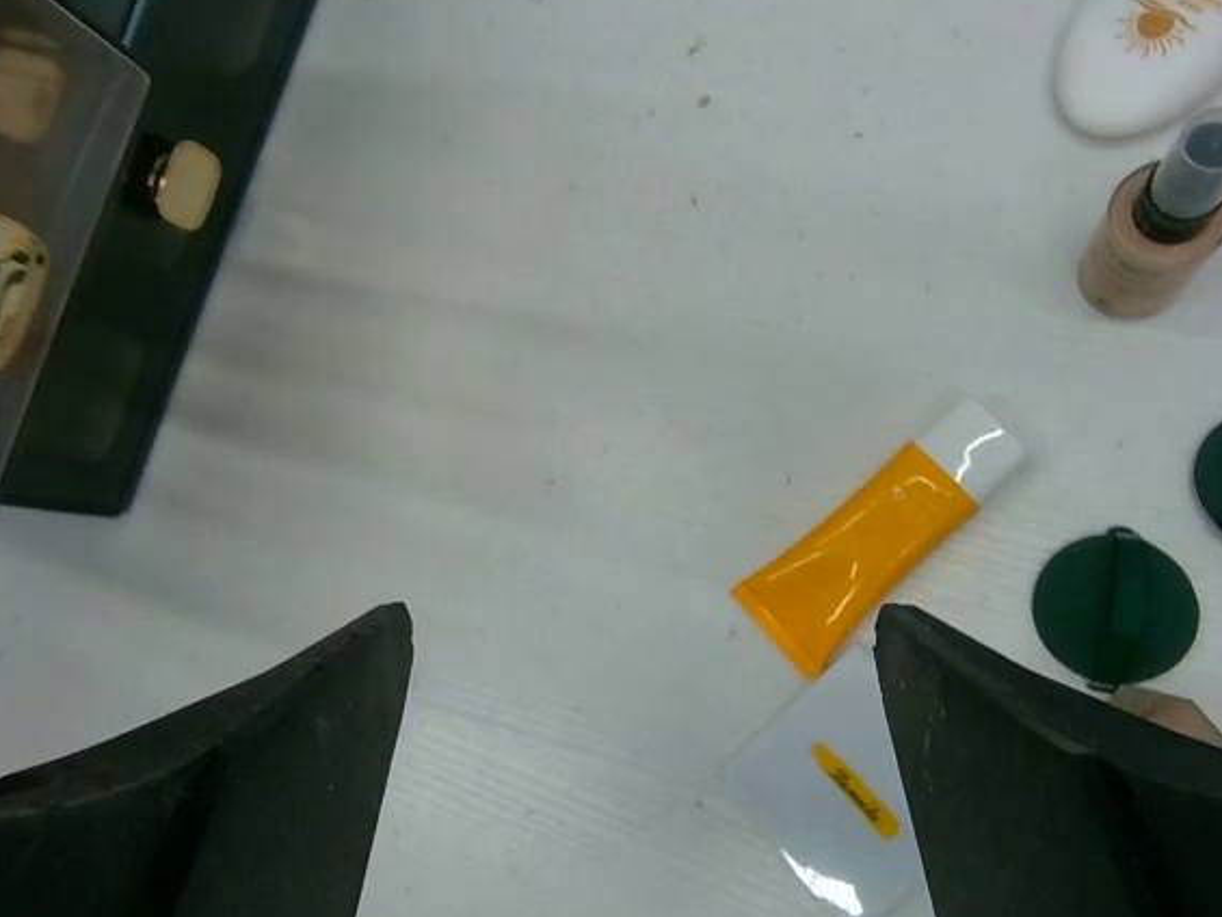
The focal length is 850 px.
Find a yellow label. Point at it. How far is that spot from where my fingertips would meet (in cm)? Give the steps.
Where the fingertips would meet: pixel (637, 628), depth: about 14.9 cm
Yellow label: pixel (877, 812), depth: about 30.7 cm
Forward = object depth - fingertip depth = 30.7 - 14.9 = 15.8 cm
Right of the fingertips: about 8.5 cm
Down from the fingertips: about 9.2 cm
Straight-line distance = sqrt(forward^2 + right^2 + down^2) = sqrt(15.8^2 + 8.5^2 + 9.2^2) = 20.2 cm
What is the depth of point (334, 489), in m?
0.400
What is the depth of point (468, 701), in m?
0.366
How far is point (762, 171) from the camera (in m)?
0.364
